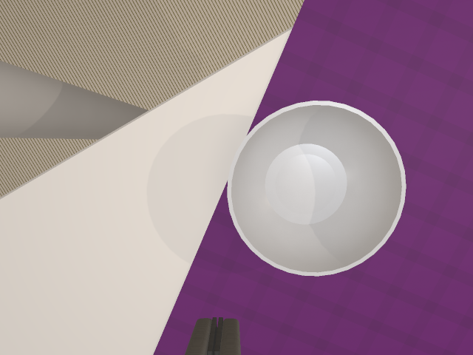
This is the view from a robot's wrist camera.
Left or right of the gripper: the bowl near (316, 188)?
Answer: right
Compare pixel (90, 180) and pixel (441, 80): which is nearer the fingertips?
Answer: pixel (90, 180)
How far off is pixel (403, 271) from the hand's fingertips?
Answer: 20.4 cm
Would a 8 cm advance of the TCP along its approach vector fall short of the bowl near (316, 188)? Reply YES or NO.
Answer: YES
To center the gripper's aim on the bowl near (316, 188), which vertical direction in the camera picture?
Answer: up
